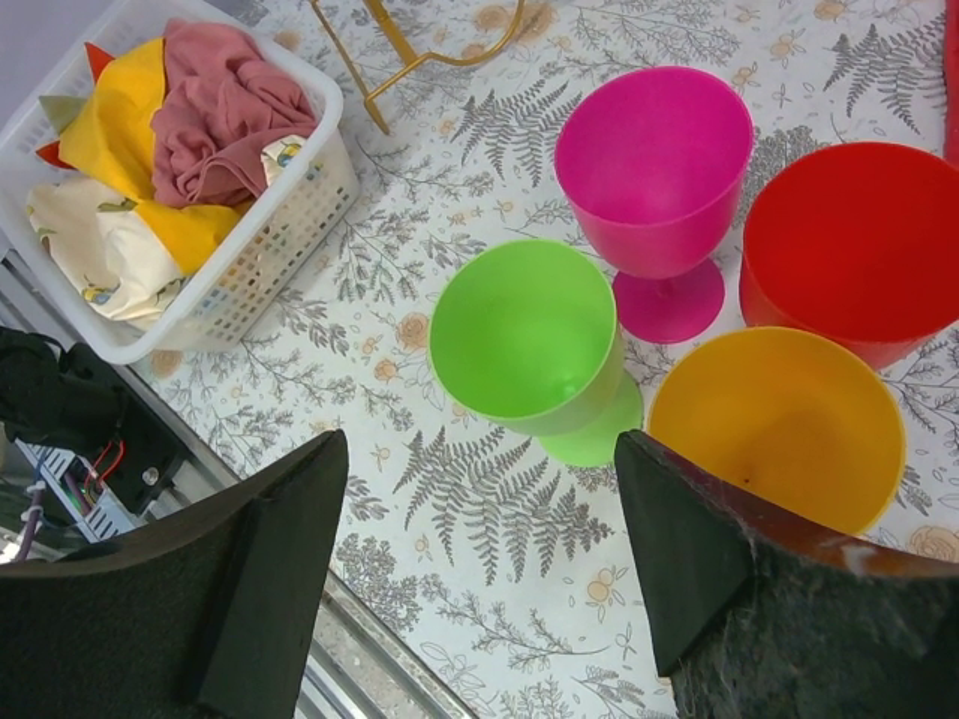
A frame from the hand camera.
To get to the pink cup, must the red cloth seen at x=231, y=104 move right or left in the picture?
a) left
b) right
b)
Against the pink cup, is the red cloth seen at x=231, y=104 farther from or nearer to the camera? Pick farther or closer.
a) farther
b) closer
a)
